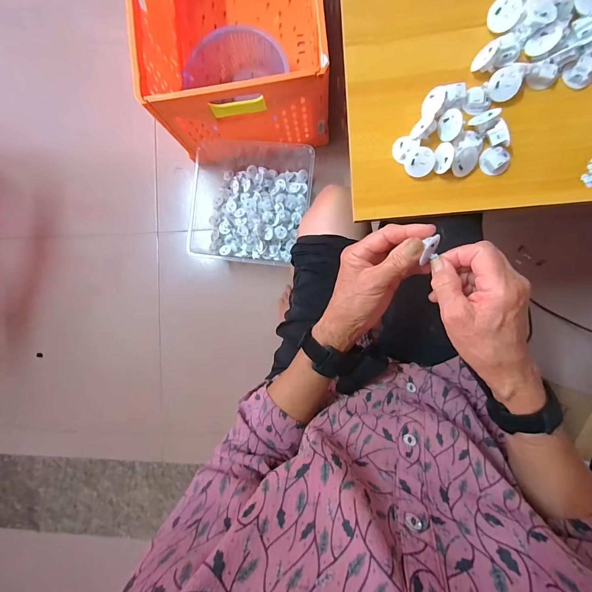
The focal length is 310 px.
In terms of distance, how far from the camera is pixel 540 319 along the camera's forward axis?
86.1 cm

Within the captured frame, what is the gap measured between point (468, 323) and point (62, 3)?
5.183 ft

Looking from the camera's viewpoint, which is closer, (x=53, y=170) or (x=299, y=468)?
(x=299, y=468)

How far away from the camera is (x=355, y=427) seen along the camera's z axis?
0.336 meters

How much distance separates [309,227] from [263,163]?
0.477 meters

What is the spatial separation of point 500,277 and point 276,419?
0.271 meters

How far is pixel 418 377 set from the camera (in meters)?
0.394

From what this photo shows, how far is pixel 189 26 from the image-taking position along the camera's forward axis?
0.895 meters

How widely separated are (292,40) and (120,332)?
1.268 metres

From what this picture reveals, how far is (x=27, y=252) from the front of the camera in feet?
3.470

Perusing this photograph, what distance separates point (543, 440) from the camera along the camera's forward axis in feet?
0.921

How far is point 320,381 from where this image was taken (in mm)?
363

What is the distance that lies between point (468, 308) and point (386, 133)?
0.244 metres

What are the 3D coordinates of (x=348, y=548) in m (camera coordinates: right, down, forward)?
(0.034, 0.166, 0.204)

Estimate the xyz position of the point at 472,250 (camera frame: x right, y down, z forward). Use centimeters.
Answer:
(15.9, -4.1, 28.0)

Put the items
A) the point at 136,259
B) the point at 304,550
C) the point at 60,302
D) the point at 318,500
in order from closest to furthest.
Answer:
the point at 304,550, the point at 318,500, the point at 60,302, the point at 136,259

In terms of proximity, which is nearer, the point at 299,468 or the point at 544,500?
the point at 299,468

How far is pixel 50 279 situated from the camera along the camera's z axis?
1124mm

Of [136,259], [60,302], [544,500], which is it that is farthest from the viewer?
[136,259]

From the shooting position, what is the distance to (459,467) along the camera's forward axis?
29.1 cm

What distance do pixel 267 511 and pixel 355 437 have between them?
123 millimetres

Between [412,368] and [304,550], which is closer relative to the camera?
[304,550]

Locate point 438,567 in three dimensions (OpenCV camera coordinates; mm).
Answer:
(92, 177, 202)
